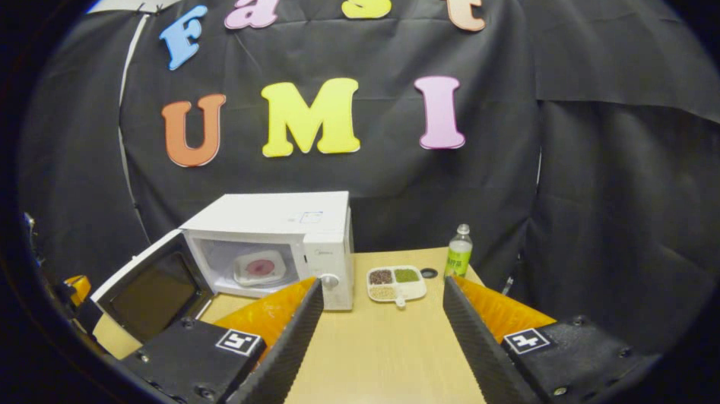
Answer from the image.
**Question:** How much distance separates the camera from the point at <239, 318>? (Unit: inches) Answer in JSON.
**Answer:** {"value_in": 3.6}

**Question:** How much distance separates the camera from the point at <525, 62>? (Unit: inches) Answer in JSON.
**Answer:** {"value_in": 25.5}

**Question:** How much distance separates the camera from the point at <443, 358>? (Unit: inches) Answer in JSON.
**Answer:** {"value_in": 15.0}

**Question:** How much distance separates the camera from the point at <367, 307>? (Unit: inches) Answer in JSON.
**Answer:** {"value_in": 22.4}

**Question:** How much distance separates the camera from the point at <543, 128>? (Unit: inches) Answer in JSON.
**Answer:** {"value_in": 29.2}

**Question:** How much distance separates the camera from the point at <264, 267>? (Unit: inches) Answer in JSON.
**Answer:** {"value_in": 25.8}

